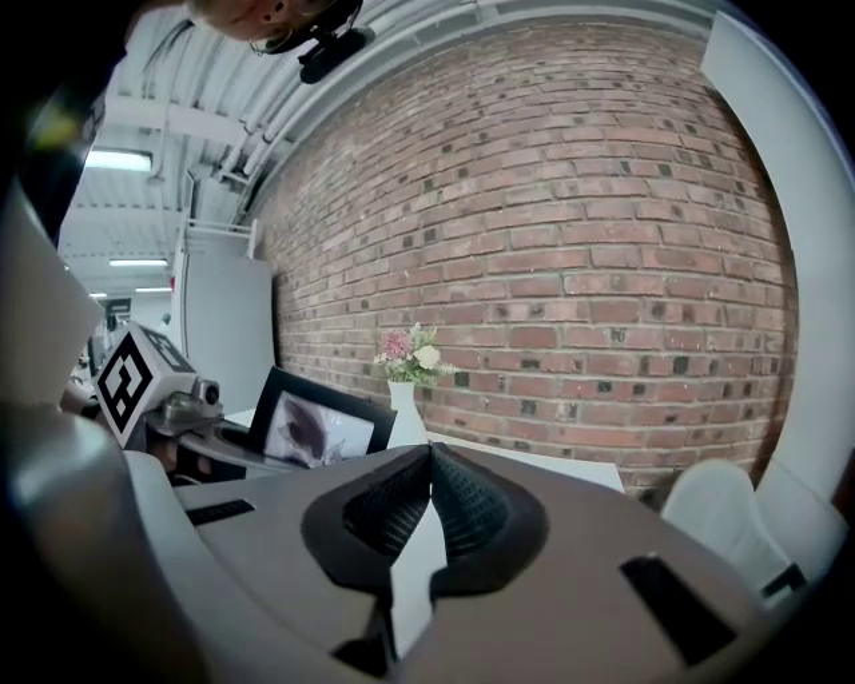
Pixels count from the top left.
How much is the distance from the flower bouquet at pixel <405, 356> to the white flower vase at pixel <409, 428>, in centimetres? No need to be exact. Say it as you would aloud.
seventeen centimetres
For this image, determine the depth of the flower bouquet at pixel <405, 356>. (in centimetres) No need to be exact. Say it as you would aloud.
thirty-eight centimetres
